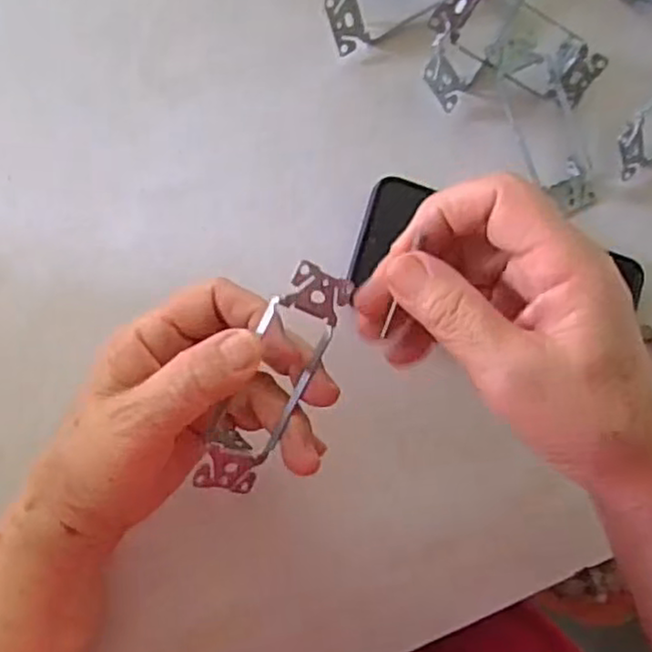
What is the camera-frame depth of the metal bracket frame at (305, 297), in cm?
30.6
